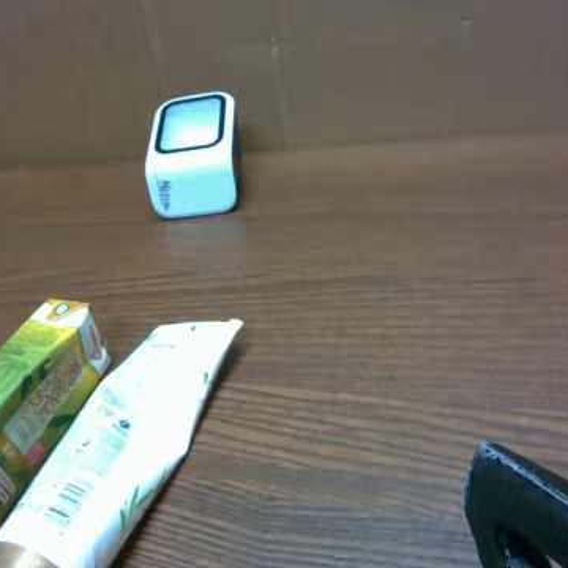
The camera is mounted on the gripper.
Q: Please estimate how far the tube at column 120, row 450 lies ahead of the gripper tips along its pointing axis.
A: 13.8 cm
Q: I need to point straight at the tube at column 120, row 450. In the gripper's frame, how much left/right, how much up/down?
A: 5.2 cm to the left, 12.3 cm down
